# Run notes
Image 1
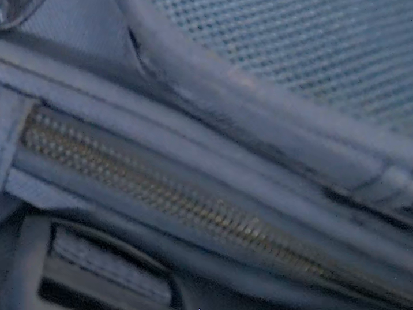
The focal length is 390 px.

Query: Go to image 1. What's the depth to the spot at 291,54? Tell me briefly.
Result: Around 9.6 centimeters.
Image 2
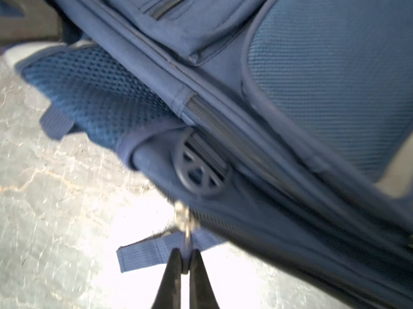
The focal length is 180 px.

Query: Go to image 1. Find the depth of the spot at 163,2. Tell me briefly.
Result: Depth: 8.8 centimeters.
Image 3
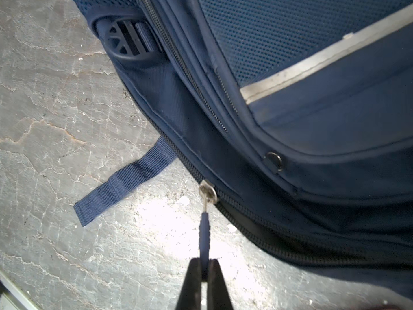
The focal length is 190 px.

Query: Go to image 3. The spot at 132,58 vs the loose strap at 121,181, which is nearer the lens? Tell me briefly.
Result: The spot at 132,58 is closest.
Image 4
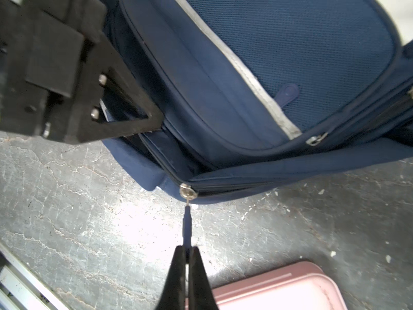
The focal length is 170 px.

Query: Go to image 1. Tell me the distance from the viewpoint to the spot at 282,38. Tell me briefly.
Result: That's 9.6 centimeters.
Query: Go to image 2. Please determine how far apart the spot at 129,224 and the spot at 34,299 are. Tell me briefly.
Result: Roughly 15.8 centimeters in a straight line.
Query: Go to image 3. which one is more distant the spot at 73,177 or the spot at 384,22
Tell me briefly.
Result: The spot at 73,177 sits farther back.
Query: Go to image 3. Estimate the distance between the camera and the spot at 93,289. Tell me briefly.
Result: The depth is 21.0 centimeters.
